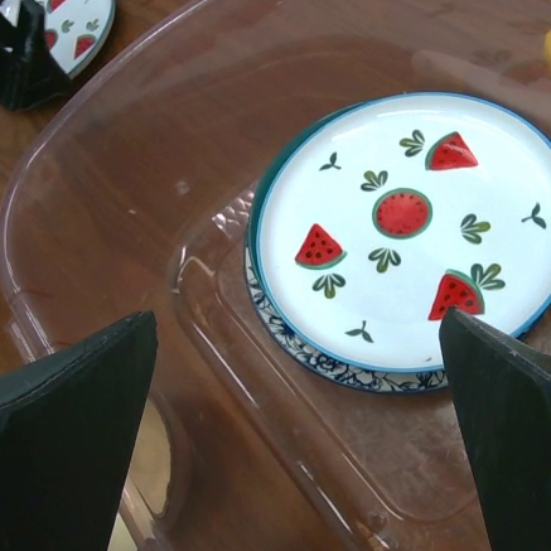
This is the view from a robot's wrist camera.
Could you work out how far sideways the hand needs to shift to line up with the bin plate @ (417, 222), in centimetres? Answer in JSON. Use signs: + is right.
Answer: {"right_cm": 7.8}
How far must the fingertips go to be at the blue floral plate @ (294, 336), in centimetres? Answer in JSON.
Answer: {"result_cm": 18.9}
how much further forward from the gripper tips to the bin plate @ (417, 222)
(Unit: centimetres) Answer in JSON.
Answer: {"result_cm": 14.6}
